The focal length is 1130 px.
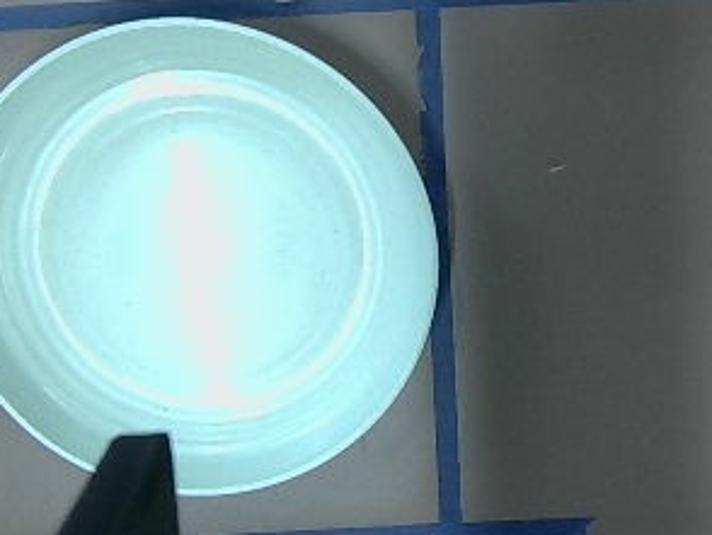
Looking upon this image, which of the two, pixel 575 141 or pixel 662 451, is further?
pixel 662 451

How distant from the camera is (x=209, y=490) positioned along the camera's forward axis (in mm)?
490

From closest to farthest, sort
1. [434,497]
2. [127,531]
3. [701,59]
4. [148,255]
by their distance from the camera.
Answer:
[127,531], [701,59], [148,255], [434,497]

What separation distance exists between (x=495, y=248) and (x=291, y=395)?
107mm

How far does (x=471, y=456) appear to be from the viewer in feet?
1.65

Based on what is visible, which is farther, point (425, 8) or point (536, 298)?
point (536, 298)

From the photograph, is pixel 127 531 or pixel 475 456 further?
pixel 475 456

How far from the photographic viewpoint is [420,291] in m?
0.46

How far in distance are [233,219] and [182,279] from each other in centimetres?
3.4

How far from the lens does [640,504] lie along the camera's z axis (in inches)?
19.89

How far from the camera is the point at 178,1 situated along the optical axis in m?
0.45

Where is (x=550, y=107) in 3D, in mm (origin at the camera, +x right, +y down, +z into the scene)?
(80, -65, 458)

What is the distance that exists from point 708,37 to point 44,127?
26.9 cm

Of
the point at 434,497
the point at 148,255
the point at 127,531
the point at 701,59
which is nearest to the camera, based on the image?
the point at 127,531

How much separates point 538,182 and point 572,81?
44mm

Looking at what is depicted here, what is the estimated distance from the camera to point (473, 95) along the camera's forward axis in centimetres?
45.8

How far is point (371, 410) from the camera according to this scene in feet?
1.56

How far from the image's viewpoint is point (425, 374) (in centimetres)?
49.3

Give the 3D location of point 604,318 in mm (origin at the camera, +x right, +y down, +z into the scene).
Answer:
(106, 22, 482)

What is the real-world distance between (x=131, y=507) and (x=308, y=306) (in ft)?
1.15

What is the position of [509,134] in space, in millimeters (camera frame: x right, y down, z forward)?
(63, -55, 462)

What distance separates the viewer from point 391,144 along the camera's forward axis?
44.5cm

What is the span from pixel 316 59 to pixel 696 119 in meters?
0.16
